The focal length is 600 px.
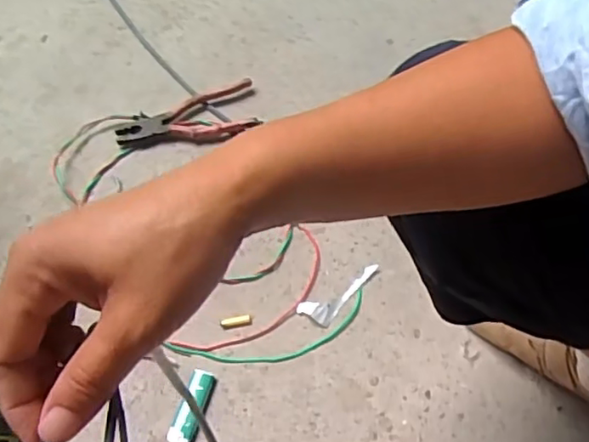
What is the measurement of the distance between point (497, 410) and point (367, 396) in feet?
0.44

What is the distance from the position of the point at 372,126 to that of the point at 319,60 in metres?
0.62

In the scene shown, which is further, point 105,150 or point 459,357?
point 105,150

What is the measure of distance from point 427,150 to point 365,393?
16.54 inches

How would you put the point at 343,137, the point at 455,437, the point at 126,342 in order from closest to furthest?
1. the point at 126,342
2. the point at 343,137
3. the point at 455,437

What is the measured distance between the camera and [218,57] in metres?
0.86

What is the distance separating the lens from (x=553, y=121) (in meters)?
0.28

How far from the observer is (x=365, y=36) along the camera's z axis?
87.6cm

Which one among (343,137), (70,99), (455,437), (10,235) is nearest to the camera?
(343,137)

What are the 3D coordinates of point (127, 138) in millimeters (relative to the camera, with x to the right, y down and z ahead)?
(-216, -107, 781)

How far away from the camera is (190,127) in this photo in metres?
0.79

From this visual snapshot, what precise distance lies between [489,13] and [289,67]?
1.009 ft

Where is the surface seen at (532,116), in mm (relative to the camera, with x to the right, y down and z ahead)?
(110, -48, 278)

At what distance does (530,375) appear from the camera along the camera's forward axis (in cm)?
63.3

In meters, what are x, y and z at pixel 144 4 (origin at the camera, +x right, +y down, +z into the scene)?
(-0.223, -0.321, 0.897)

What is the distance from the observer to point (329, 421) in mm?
621

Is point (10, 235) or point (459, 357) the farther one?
point (10, 235)

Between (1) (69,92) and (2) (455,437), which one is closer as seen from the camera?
(2) (455,437)

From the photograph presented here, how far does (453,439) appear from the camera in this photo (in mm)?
611

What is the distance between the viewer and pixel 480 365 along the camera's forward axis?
25.41 inches

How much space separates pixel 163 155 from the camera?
780mm

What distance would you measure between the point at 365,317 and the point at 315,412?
11.7cm

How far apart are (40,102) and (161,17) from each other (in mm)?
216
